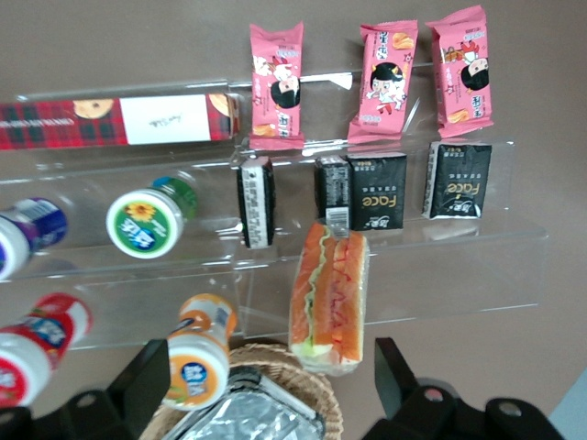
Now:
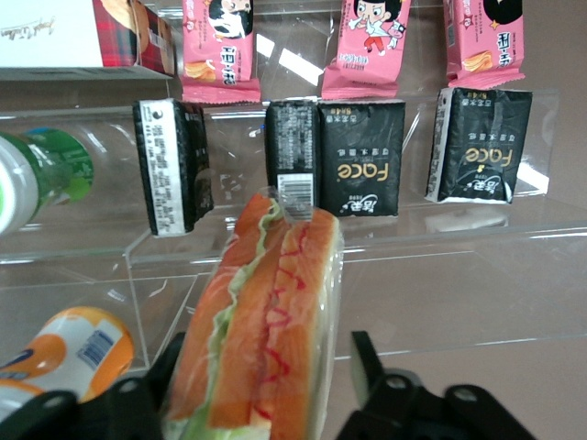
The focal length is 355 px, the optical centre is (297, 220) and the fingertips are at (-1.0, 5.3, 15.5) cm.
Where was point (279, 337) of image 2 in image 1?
[340, 306]
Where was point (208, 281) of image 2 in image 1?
[295, 278]
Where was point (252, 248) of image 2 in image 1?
[318, 258]
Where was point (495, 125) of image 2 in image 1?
[467, 168]
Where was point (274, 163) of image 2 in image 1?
[324, 201]
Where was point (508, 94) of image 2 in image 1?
[475, 148]
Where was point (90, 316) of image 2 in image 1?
[213, 299]
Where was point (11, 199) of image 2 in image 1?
[175, 230]
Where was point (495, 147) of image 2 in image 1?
[467, 182]
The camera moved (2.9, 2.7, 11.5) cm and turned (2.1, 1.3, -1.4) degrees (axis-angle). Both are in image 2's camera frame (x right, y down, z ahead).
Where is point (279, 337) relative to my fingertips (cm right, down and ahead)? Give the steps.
Same point in image 1: (340, 306)
Lens distortion: small
Without the rotation = (340, 306) rotated by (-2.1, -1.3, 1.4) degrees = (330, 321)
Parallax in x = 330 - 279 = 51 px
Pixels from centre = 330 - 297 = 33 px
Depth = (focal length * move right - pixels from centre * move ahead) / parallax = (355 * 2.9 - 33 * 11.5) / 51 = (1029.5 - 379.5) / 51 = 650 / 51 = 12.7 cm
Right of the camera = (x - centre x) * depth / focal length = (279 - 297) * 12.7 / 355 = -0.6 cm
Down from the camera = (y - centre y) * depth / focal length = (337 - 220) * 12.7 / 355 = 4.2 cm
From the fingertips = (right, down, depth) - fingertips = (-0.6, 4.2, 12.7) - (-1.0, 5.3, 15.5) = (0.4, -1.1, -2.8) cm
Between the fingers? maybe
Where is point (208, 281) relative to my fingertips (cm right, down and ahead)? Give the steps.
Same point in image 1: (295, 278)
Lens distortion: small
Without the rotation = (295, 278) rotated by (-2.1, -1.3, 1.4) degrees = (285, 291)
Parallax in x = 285 - 208 = 77 px
Pixels from centre = 285 - 297 = -12 px
Depth = (focal length * move right - pixels from centre * move ahead) / parallax = (355 * 2.9 - (-12) * 11.5) / 77 = (1029.5 - (-138)) / 77 = 1167.5 / 77 = 15.2 cm
Right of the camera = (x - centre x) * depth / focal length = (208 - 297) * 15.2 / 355 = -3.8 cm
Down from the camera = (y - centre y) * depth / focal length = (281 - 220) * 15.2 / 355 = 2.6 cm
From the fingertips = (right, down, depth) - fingertips = (-3.8, 2.6, 15.2) - (-1.0, 5.3, 15.5) = (-2.8, -2.7, -0.3) cm
Between the fingers? no
